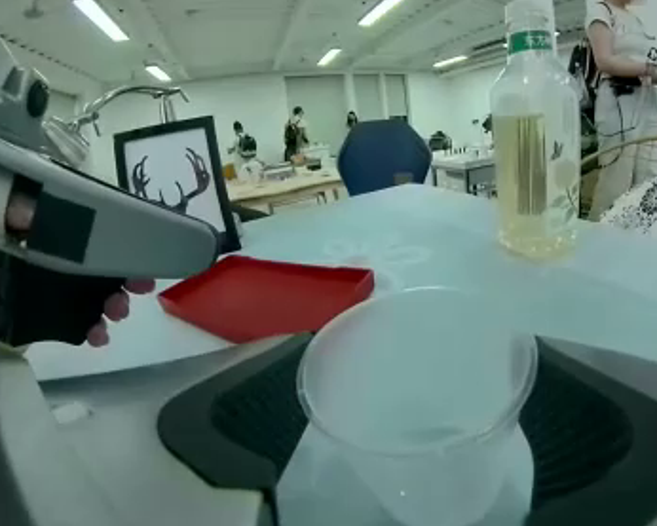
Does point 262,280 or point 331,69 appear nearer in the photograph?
point 262,280

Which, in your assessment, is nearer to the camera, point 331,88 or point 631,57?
point 631,57

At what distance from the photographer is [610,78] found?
26.15 inches

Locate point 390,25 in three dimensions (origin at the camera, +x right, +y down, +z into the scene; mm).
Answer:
(760, -3774, 3566)

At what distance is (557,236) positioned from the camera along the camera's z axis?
0.679 feet

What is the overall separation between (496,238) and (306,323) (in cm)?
21.7

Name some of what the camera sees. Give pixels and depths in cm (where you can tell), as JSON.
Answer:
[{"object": "tray", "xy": [272, 293], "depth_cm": 28.5}, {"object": "clear plastic cup", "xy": [412, 471]}]

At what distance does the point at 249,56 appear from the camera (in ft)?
14.721

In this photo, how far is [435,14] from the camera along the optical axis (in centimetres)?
276.1

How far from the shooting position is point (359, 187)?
121.4 cm

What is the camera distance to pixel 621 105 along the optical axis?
67.4cm

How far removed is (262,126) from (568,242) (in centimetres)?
576.7

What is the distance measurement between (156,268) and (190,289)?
219 millimetres

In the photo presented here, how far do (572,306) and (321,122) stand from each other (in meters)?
5.338

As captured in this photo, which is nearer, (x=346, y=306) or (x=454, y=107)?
(x=346, y=306)

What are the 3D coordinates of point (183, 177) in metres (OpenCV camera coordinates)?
(-0.211, -0.111, 0.401)

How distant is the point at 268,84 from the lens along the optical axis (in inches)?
193.56

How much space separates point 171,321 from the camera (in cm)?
27.9
